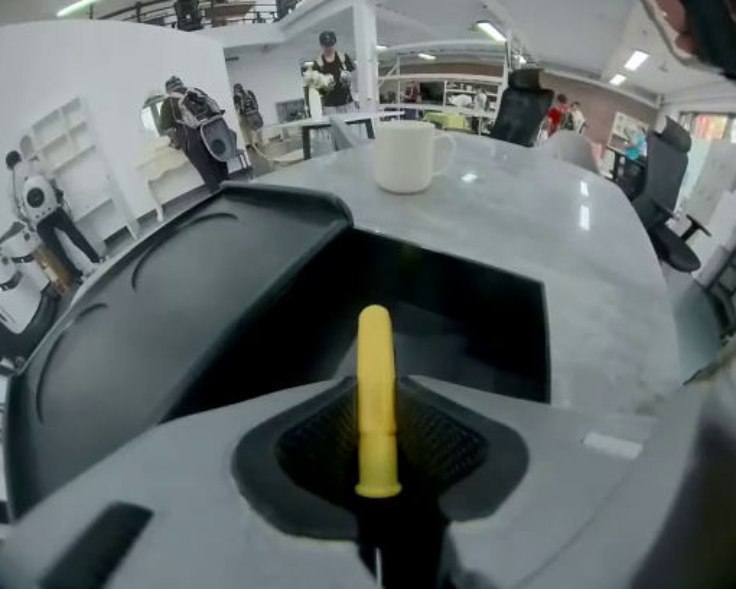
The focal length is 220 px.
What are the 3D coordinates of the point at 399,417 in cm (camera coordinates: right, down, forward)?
(1.4, 5.9, 9.6)

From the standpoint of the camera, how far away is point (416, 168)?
27.1cm

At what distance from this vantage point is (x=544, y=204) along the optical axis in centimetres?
27.2

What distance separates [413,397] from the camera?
0.282ft

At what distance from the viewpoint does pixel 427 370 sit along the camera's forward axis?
0.496 ft

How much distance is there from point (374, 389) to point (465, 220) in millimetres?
232

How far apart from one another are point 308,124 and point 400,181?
117.7 centimetres

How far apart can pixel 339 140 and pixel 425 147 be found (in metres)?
0.744

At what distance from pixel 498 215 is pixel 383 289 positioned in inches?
7.68

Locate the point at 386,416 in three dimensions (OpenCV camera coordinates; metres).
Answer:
(0.008, 0.057, 0.095)

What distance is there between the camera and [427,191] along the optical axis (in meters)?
0.306

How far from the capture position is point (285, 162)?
1612 millimetres

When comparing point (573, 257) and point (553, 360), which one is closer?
point (553, 360)

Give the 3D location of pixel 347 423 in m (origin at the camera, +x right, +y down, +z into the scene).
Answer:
(-0.009, 0.057, 0.090)

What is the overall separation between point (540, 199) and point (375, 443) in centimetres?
41.0

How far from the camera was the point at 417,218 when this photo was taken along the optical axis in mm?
253

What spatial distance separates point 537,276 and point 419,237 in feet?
0.417

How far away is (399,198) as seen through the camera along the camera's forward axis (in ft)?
0.964

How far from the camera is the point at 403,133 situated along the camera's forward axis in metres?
0.236
